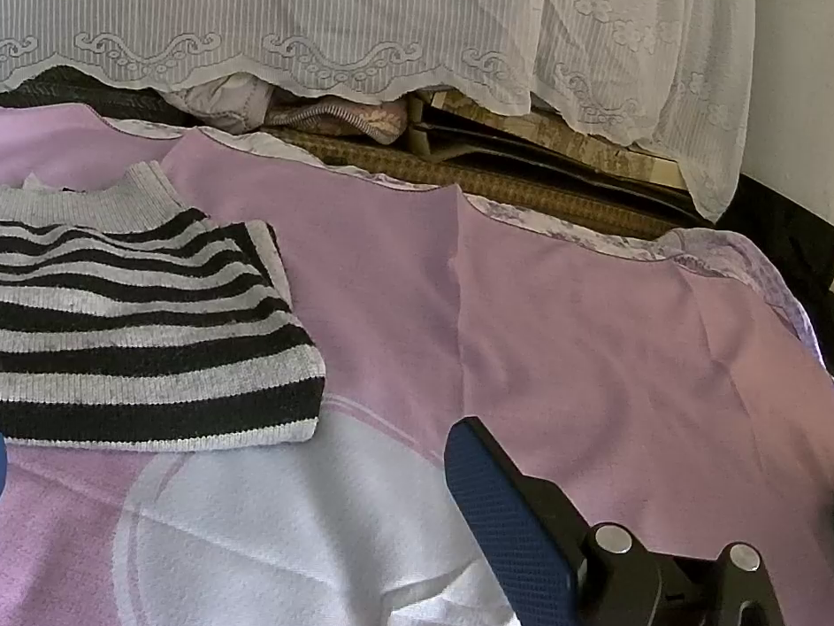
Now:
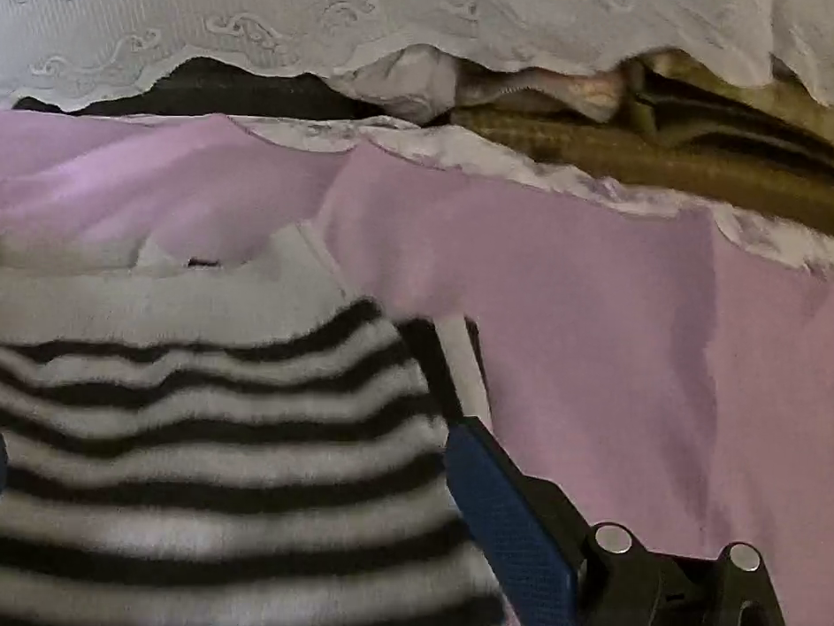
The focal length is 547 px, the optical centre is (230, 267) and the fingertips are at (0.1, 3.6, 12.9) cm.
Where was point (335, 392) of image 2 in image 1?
[177, 255]
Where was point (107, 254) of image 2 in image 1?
out of view
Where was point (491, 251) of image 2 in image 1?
[285, 199]
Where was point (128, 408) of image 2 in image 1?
[32, 254]
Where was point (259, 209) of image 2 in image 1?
[113, 166]
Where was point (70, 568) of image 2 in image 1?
[5, 319]
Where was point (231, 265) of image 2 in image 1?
[95, 191]
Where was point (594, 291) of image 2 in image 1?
[363, 226]
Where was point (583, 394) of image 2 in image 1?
[354, 281]
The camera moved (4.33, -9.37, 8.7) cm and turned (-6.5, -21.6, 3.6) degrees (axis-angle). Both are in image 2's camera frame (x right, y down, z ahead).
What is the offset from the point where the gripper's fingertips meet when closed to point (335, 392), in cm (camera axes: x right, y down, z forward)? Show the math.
Same point in image 1: (177, 255)
Lens distortion: small
With the camera's turn undone = (177, 255) rotated by (6.5, 21.6, -3.6) degrees = (385, 187)
Disparity in y = 187 − 392 = -205 px
Pixels from centre = 187 − 267 = -80 px
Depth = (focal length × move down − pixels from centre × move ahead) / disparity = (547 × (-9.37) − (-80) × 8.7) / (-205) = (-5125.39 − (-696)) / (-205) = -4429.39 / (-205) = 21.6 cm
Right of the camera ≈ 4.3 cm
Down from the camera ≈ 5.1 cm
Offset = (right, down, depth) − fingertips = (4.3, 5.1, 21.6) − (0.1, 3.6, 12.9) = (4.2, 1.5, 8.7) cm
If I closed now, would that point be between the fingertips? no
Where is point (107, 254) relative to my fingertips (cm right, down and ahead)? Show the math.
Same point in image 1: out of view, so can't triangulate
Estimated depth ≈ 32.6 cm
Right of the camera ≈ -7.5 cm
Down from the camera ≈ -0.8 cm
Offset = (right, down, depth) − fingertips = (-7.5, -0.8, 32.6) − (0.1, 3.6, 12.9) = (-7.6, -4.4, 19.7) cm
If I closed now, would that point be between the fingertips? no
